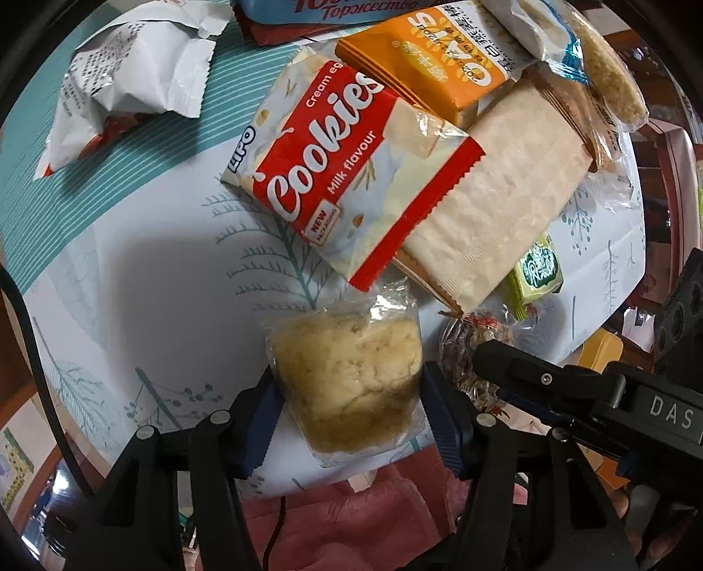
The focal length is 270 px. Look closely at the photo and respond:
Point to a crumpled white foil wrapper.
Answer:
(132, 84)

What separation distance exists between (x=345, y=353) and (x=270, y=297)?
0.048 m

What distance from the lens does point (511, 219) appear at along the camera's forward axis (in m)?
0.091

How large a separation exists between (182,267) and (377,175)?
0.095 metres

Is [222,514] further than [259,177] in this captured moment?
No

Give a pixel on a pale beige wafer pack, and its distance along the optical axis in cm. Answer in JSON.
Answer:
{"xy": [497, 211], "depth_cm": 9.0}

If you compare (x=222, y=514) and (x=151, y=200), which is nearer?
(x=222, y=514)

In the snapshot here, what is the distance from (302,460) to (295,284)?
11.5 centimetres

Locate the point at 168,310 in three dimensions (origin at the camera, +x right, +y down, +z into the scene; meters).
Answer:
(-0.090, 0.006, 0.113)

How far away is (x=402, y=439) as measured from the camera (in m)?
0.113

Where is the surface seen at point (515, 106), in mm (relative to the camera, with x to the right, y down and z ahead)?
(70, -81, 77)

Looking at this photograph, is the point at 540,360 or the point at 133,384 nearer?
the point at 540,360

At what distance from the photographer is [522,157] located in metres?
0.082

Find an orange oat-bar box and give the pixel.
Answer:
(440, 62)

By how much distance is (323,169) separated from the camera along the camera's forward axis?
0.082 m

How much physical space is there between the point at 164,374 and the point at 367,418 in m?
0.112

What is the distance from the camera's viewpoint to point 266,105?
8.0 cm

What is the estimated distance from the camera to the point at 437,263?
9.7cm

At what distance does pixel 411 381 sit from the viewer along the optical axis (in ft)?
0.344

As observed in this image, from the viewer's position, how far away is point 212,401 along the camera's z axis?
0.130 metres
